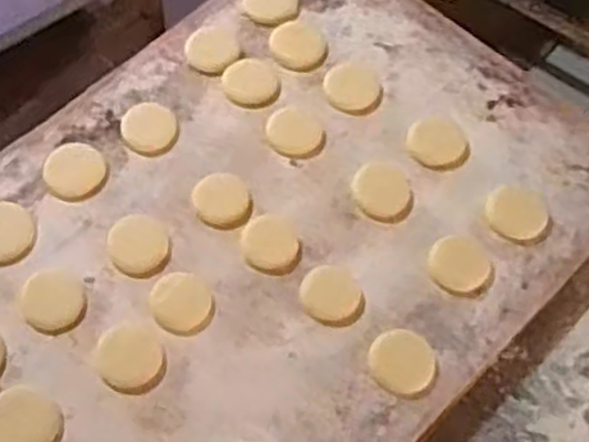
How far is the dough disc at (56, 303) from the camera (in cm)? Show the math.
Edges: (19, 302), (86, 302)
Real span ≈ 5.5 cm
Span in the image = 86 - 19 = 67 px
Focal length ≈ 780 px
Distance = focal length × real span / span in the image = 780 × 5.5 / 67 = 64.0 cm
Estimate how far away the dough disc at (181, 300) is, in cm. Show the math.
Edges: (148, 304), (213, 304)
Real span ≈ 5.3 cm
Span in the image = 213 - 148 = 65 px
Distance = focal length × real span / span in the image = 780 × 5.3 / 65 = 63.6 cm
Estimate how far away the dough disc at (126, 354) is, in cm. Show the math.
Edges: (130, 322), (130, 394)
Real span ≈ 5.7 cm
Span in the image = 394 - 322 = 72 px
Distance = focal length × real span / span in the image = 780 × 5.7 / 72 = 61.8 cm
